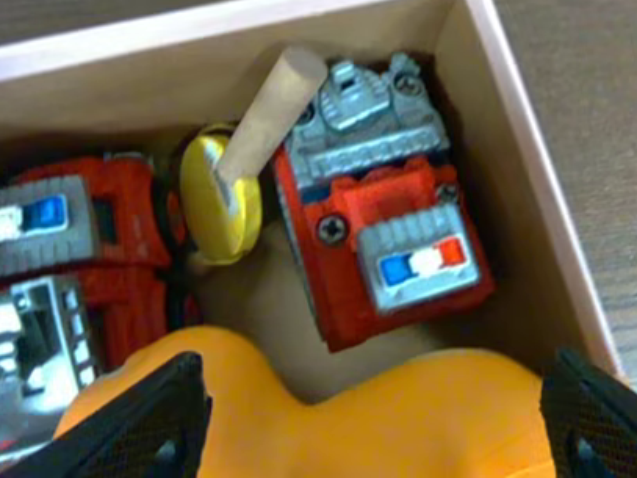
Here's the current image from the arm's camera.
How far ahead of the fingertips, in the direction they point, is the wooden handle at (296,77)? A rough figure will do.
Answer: It's 8 centimetres.
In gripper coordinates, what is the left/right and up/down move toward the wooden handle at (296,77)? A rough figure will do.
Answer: It's 2 centimetres to the left and 4 centimetres up.
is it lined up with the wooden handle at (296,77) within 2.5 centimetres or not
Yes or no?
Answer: No
